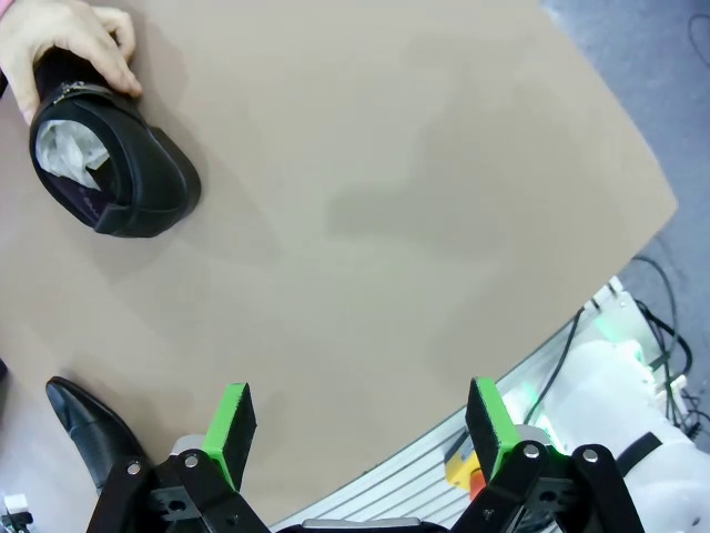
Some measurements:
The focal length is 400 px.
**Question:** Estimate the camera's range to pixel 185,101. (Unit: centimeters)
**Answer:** 29.9cm

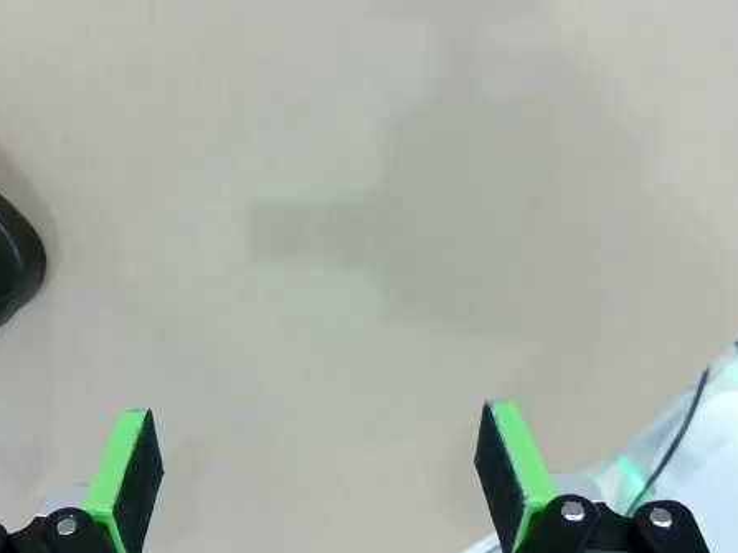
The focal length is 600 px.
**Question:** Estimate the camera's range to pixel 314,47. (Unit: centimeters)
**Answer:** 27.7cm

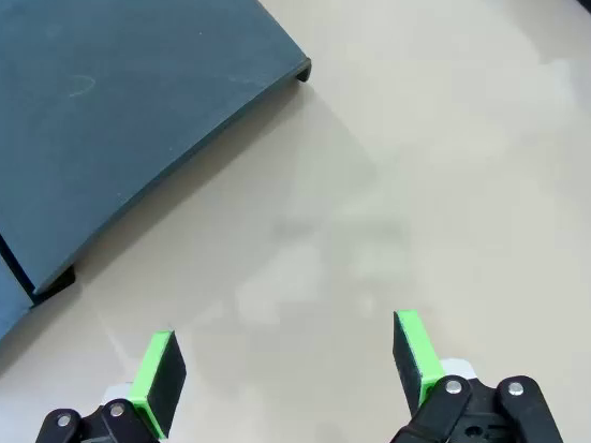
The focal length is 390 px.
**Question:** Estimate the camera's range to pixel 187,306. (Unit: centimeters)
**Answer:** 25.5cm

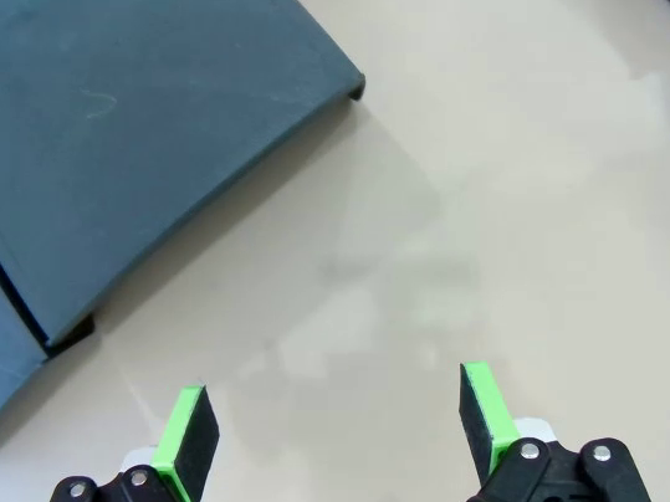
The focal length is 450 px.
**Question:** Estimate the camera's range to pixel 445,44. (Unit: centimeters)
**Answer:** 26.1cm

